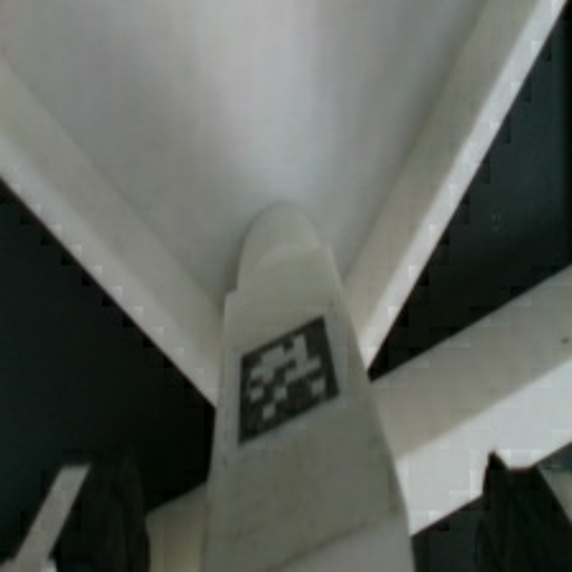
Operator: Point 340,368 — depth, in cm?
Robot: 8.0 centimeters
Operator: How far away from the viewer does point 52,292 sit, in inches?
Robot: 5.7 inches
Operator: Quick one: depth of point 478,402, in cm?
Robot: 14.3 centimeters
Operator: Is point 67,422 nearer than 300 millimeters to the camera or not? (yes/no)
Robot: yes
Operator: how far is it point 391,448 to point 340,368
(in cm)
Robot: 7.4 centimeters
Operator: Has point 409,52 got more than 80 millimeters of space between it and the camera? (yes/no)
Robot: yes
